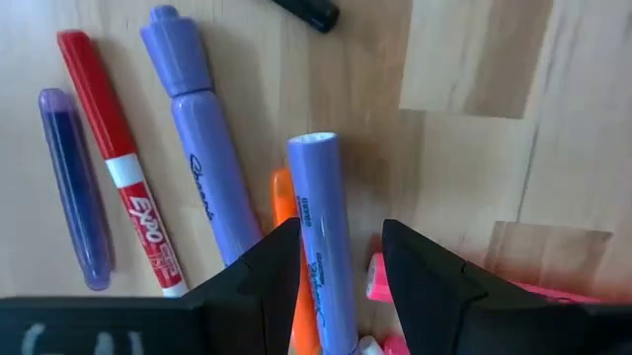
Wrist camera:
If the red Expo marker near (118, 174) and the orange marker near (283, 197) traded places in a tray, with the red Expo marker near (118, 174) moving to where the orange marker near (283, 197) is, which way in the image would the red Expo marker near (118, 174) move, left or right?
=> right
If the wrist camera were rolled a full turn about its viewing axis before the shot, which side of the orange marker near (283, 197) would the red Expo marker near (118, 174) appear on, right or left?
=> left
